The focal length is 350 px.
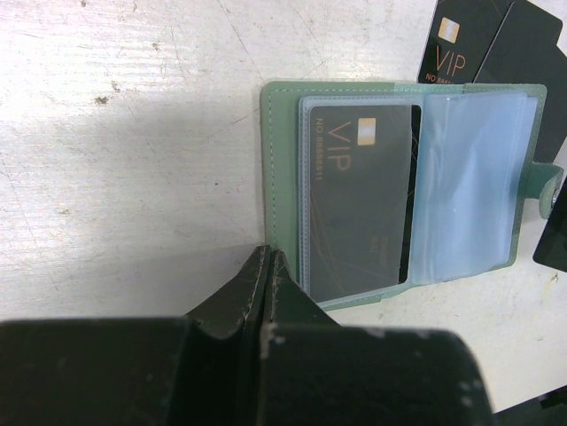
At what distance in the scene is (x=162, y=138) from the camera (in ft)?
0.41

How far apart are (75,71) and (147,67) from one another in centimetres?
2.2

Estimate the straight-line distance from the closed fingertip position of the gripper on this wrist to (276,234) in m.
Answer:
0.01

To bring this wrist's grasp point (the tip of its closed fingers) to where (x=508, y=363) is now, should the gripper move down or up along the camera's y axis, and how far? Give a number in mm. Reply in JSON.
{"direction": "down", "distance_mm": 88}

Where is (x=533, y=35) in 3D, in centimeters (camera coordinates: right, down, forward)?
(13.0, -9.3, 17.7)

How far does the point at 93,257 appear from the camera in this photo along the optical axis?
127 millimetres

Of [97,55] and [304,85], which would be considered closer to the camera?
[97,55]

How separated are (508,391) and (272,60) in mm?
286

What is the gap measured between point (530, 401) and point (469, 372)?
337 mm

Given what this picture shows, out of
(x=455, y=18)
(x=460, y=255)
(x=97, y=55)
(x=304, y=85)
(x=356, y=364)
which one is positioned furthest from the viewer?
(x=460, y=255)

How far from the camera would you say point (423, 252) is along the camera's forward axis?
173 mm

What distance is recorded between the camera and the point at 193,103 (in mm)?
126

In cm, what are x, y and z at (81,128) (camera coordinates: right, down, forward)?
(-6.7, -3.0, 11.6)

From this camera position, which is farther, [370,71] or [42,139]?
[370,71]

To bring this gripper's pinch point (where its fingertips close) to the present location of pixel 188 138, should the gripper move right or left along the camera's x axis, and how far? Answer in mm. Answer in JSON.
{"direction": "left", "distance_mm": 30}

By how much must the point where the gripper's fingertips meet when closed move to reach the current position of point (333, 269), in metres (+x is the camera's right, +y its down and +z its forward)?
(0.028, 0.006, 0.008)

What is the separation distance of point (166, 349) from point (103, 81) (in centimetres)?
11.1

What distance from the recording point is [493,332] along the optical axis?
9.12 inches

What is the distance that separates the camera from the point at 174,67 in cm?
12.1

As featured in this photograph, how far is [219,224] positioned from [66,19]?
0.275ft

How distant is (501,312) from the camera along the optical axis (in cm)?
22.9

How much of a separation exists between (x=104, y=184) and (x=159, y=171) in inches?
0.74

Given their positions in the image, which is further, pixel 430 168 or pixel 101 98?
pixel 430 168

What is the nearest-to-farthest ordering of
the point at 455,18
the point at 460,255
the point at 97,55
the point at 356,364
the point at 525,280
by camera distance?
the point at 356,364 → the point at 97,55 → the point at 455,18 → the point at 460,255 → the point at 525,280

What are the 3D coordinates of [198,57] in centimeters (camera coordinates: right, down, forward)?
(-3.0, -5.7, 12.3)

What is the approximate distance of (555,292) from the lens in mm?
247

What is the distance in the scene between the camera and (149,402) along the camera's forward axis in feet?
0.10
